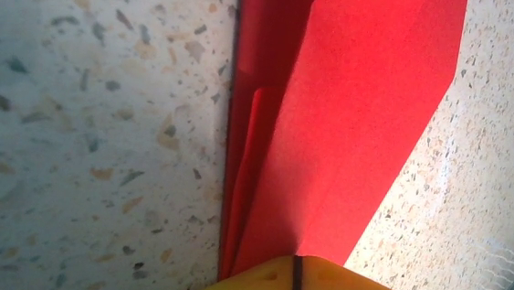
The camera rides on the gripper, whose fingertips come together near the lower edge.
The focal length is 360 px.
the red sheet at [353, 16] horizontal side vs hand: right
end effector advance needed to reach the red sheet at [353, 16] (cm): 2.1
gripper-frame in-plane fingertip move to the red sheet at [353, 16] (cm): 1.3 right, then 6.2 up
